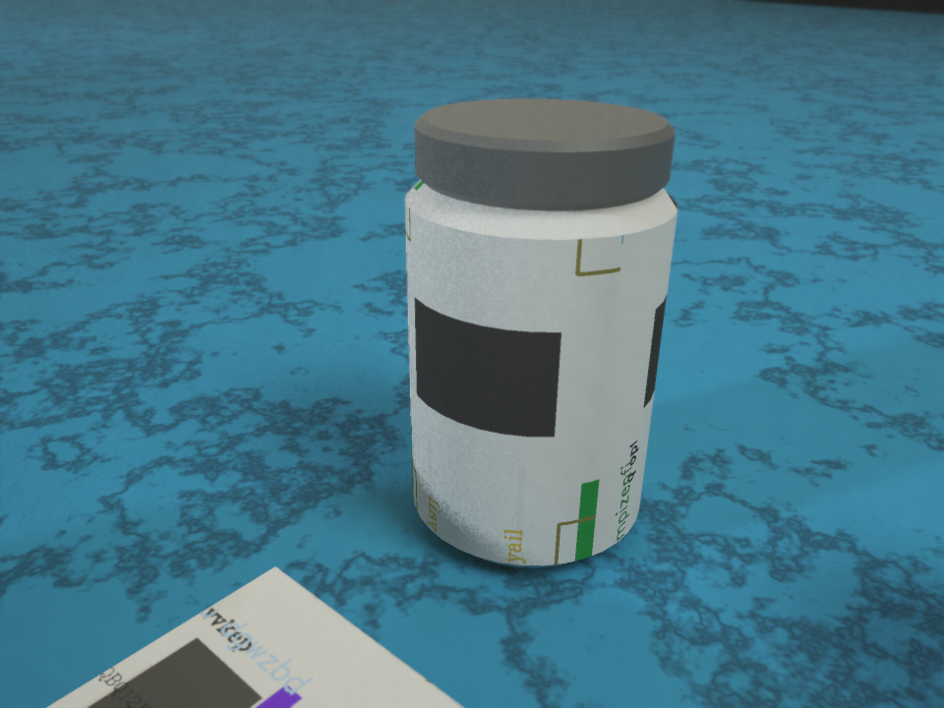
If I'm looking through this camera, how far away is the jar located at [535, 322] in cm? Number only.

18

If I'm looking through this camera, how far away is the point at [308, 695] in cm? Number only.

13

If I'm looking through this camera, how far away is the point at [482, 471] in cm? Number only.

20

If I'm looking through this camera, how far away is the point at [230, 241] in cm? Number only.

47

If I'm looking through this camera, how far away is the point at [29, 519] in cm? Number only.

23

